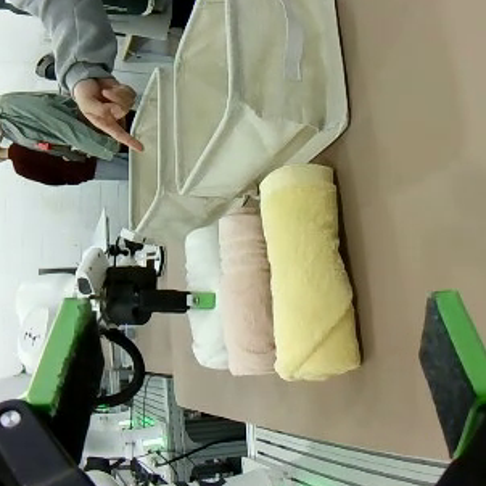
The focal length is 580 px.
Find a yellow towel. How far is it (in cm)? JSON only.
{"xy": [314, 316], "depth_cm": 53.2}
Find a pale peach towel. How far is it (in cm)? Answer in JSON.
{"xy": [243, 298], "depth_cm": 69.5}
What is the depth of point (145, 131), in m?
1.078
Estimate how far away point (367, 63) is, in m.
0.571
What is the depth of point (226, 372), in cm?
92.0
